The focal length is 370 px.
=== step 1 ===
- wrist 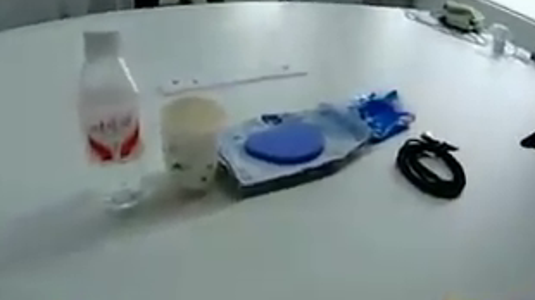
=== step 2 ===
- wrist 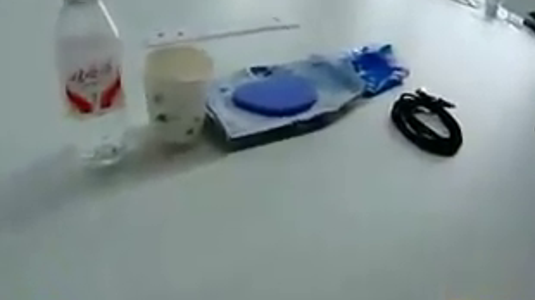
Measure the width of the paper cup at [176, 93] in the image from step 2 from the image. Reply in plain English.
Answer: The paper cup at [176, 93] in the image from step 2: about 5.6 centimeters.
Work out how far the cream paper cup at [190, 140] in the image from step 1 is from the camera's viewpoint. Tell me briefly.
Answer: Close to 33.6 centimeters.
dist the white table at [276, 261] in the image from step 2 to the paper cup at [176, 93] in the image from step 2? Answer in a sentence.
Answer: I'd say 16.5 centimeters.
